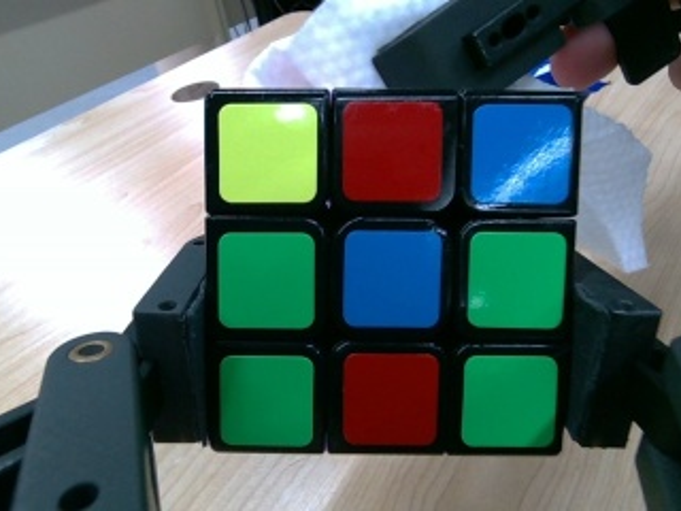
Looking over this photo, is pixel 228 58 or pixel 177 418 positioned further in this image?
pixel 228 58

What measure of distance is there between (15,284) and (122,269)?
0.066 meters

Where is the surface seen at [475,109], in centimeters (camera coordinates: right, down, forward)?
(2.2, -2.4, 7.6)

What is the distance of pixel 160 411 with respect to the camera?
0.075 metres

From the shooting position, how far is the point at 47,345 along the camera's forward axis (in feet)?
0.732

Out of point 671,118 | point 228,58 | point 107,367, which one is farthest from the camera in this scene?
point 228,58

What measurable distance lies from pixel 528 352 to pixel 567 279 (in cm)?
1.4

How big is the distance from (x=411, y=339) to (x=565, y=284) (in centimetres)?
2.8

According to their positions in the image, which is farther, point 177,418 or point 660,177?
point 660,177

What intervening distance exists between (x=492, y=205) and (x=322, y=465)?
0.124 m

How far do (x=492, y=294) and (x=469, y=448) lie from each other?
28 millimetres

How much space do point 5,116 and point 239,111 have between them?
1620mm

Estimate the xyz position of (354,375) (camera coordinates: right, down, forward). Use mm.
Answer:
(2, 21, 81)

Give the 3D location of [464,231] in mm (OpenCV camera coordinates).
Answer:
(21, -4, 79)

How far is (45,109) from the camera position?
1.400 m

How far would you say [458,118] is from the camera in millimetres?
77

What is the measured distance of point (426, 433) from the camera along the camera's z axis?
8.2 centimetres

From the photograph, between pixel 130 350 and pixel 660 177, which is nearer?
pixel 130 350

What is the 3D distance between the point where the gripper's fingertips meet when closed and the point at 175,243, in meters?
0.191

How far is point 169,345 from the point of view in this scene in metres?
0.073

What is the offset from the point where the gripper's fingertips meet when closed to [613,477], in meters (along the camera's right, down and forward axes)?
(0.083, 0.070, 0.040)

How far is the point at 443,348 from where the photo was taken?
0.265 ft

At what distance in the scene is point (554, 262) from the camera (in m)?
0.080

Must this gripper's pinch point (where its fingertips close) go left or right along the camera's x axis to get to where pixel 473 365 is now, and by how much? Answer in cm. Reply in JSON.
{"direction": "right", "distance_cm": 1.7}

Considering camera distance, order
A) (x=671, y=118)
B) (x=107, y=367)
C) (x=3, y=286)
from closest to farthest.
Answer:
(x=107, y=367) → (x=3, y=286) → (x=671, y=118)

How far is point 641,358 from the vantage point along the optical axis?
7.5 centimetres

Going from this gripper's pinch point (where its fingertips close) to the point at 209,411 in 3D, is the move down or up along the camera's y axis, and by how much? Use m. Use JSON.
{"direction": "down", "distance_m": 0.026}
